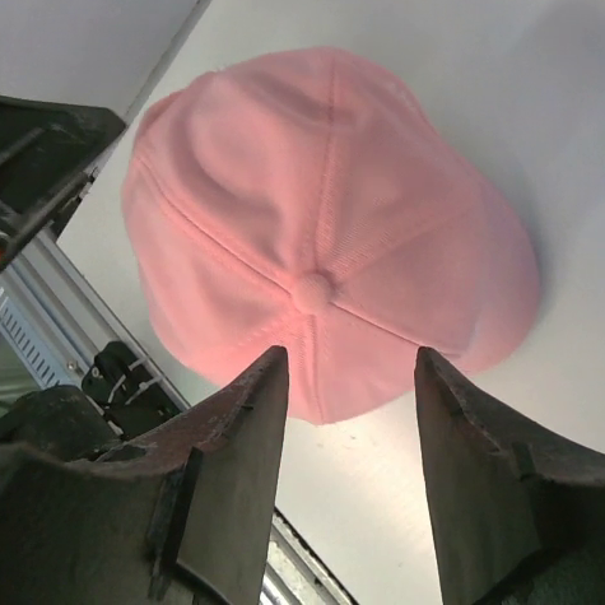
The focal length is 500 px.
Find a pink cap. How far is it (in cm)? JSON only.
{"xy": [303, 215], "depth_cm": 18.3}
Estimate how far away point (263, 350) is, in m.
0.200
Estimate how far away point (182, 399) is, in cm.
48.7
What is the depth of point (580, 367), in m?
0.364
